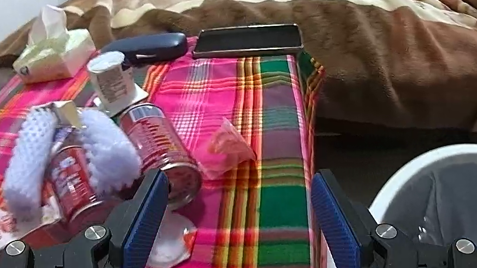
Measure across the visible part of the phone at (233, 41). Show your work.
Actual span ≈ 15.4 cm
Edges: (196, 44), (301, 37)
Apparent span = √((301 - 196)² + (44 - 37)²) = 105 px
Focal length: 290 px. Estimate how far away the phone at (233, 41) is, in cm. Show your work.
Distance = focal length · actual span / apparent span = 290 · 15.4 / 105 = 42.5 cm
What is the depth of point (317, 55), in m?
0.564
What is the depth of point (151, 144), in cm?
20.2
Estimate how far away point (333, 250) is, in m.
0.084
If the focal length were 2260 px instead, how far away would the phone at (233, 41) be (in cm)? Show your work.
Distance = focal length · actual span / apparent span = 2260 · 15.4 / 105 = 331.5 cm
